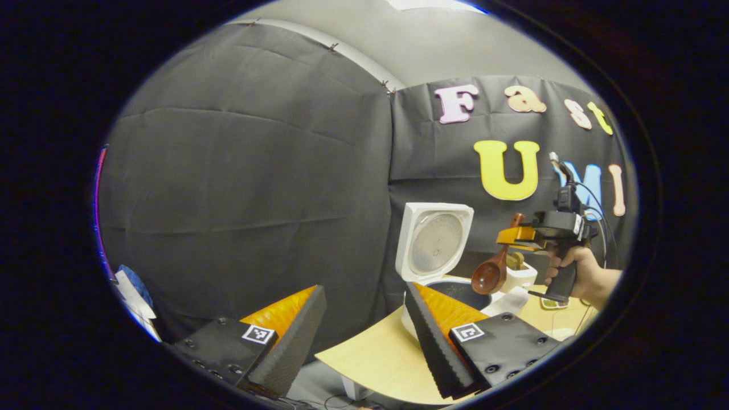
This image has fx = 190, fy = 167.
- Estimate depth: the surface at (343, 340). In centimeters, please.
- 79.5cm.
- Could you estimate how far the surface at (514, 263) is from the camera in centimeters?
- 50.0cm.
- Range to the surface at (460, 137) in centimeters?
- 84.5cm.
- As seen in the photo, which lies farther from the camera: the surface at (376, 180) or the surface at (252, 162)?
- The surface at (376, 180).
